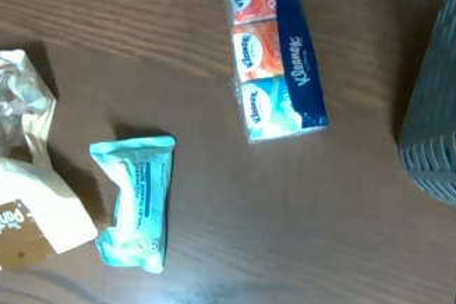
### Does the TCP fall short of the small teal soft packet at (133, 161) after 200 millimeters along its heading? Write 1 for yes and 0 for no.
1

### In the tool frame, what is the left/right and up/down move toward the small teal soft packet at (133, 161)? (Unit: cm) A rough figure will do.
It's 7 centimeters left and 14 centimeters down in the gripper's frame.

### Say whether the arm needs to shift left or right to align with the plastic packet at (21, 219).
Looks like left.

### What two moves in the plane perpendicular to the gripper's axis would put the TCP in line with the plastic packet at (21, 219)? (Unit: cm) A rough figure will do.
Aligning the claw with the plastic packet at (21, 219) in the gripper frame takes 17 centimeters left and 19 centimeters down.

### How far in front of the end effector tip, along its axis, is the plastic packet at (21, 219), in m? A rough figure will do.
The plastic packet at (21, 219): 0.27 meters.

